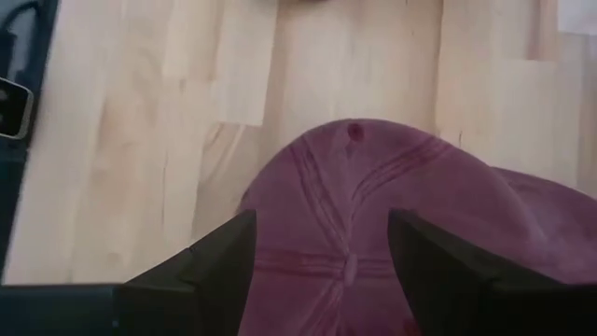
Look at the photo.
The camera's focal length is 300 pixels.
Question: Say whether pixel [48, 36] is located less than 60 centimeters from the camera that shot this.
[A] Yes
[B] No
Answer: [A] Yes

Question: Which is the more faraway one, pixel [575, 146] or pixel [369, 315]?
[A] pixel [575, 146]
[B] pixel [369, 315]
Answer: [A] pixel [575, 146]

Question: Tell me the distance from the viewpoint to pixel [203, 119].
[A] 53.6 centimeters
[B] 11.7 centimeters
[C] 25.0 centimeters
Answer: [C] 25.0 centimeters

Question: In this picture, how far from the camera is pixel [487, 104]?
[A] 7.0 centimeters
[B] 24.2 centimeters
[C] 13.0 centimeters
Answer: [B] 24.2 centimeters

Question: How far apart, point to point, are pixel [347, 191] and pixel [493, 50]?
[A] 33.7 centimeters
[B] 19.5 centimeters
Answer: [B] 19.5 centimeters

Question: What's the distance from my viewpoint to pixel [493, 50]?
[A] 34.6 centimeters
[B] 24.6 centimeters
[C] 68.3 centimeters
[D] 48.6 centimeters
Answer: [B] 24.6 centimeters

Question: Please report the distance between the lens and pixel [347, 191].
[A] 9.4 centimeters
[B] 15.9 centimeters
[C] 27.0 centimeters
Answer: [B] 15.9 centimeters

